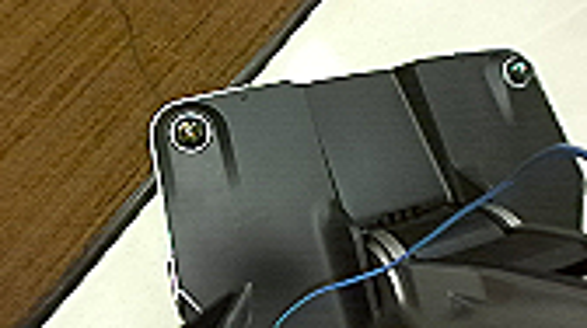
Query: Say which is more distant from the camera: pixel 518,141 or pixel 431,256.
Result: pixel 518,141
Query: Please identify which of pixel 445,228 and pixel 82,43 is nearest the camera.
Result: pixel 445,228
Query: Please tell me the depth of pixel 281,179 as seen from the camera.
Result: 43.1 cm
Query: Range to pixel 435,151?
Result: 51.3 cm
Query: Find the depth of pixel 504,106.
Result: 53.2 cm
Query: So how far is pixel 281,179 from pixel 431,256?
Result: 20.4 cm
